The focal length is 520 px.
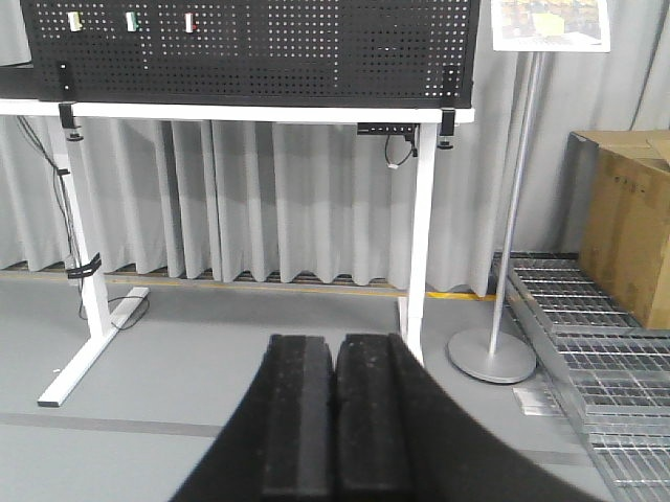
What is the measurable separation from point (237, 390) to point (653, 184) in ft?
4.377

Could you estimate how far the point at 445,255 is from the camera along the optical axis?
2.065 m

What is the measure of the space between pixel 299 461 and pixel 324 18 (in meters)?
1.171

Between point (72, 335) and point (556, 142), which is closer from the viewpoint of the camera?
point (72, 335)

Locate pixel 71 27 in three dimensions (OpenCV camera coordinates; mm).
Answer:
(-572, -456, 1149)

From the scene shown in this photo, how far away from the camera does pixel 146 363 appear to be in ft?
5.515

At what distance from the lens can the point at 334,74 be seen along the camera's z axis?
1175mm

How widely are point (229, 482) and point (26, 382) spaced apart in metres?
1.815

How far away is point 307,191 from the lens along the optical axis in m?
2.040

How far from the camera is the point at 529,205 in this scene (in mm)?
2135

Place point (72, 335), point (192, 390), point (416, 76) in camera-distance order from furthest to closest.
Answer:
point (72, 335) > point (192, 390) > point (416, 76)

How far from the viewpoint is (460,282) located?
2144 mm

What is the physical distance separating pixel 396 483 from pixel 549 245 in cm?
232.3

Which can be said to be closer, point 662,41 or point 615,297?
point 615,297

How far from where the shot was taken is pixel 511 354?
1686 mm

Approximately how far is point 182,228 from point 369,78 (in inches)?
48.02

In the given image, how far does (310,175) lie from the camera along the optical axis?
200.5 cm

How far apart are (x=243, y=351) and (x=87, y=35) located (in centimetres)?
104.6

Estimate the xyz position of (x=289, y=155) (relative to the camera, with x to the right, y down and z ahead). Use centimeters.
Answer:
(-16.5, -30.3, 196.4)

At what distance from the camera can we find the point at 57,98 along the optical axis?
1226 mm

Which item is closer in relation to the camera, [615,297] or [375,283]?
[615,297]

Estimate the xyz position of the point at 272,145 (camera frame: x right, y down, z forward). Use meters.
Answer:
(-0.227, -0.337, 1.955)

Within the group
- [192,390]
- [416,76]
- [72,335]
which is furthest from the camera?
[72,335]
